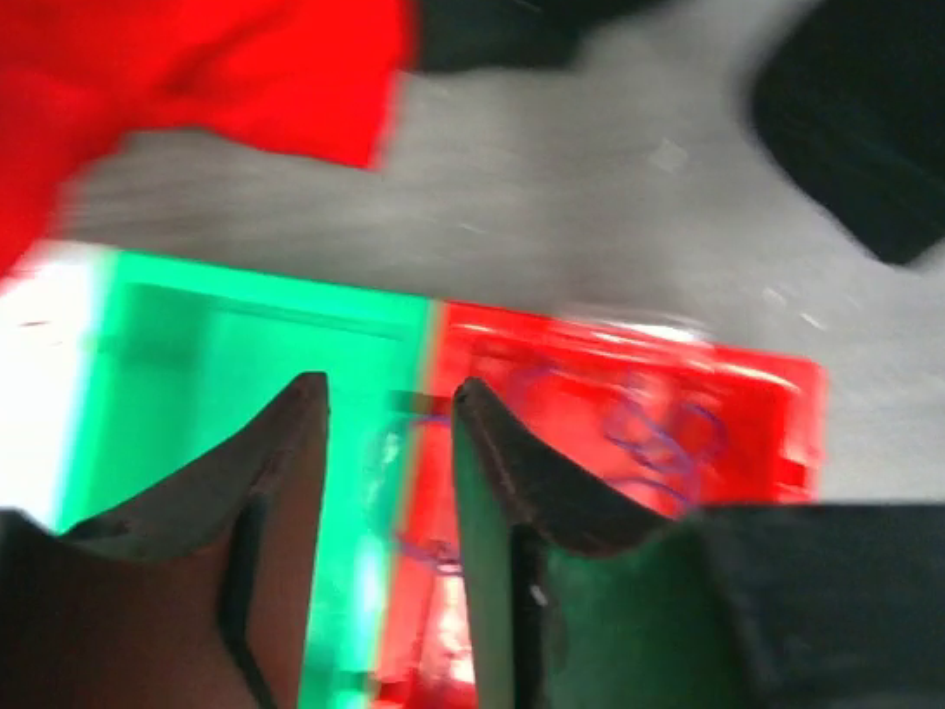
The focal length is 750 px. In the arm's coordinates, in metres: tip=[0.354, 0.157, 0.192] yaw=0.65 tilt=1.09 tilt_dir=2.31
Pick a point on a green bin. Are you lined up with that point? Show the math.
Green bin: at (195, 378)
Spot straight below the gripper: (463, 427)
Gap right in the image ~ -0.114 m
Gap up in the image ~ 0.022 m
Image right, in the arm's axes = (cos(yaw), sin(yaw)) = (cos(0.65), sin(0.65)) = (0.796, 0.605)
Image up, in the arm's axes = (-sin(yaw), cos(yaw)) = (-0.605, 0.796)
Move = gap right * image right + gap up * image up = -0.114 * (0.796, 0.605) + 0.022 * (-0.605, 0.796) = (-0.104, -0.051) m
Target = tip + move = (0.354, 0.157) + (-0.104, -0.051) = (0.250, 0.106) m
Length of the move = sqrt((-0.104)**2 + (-0.051)**2) = 0.116 m
Lined up (within 0.02 m)? 0.116 >= 0.02, so no
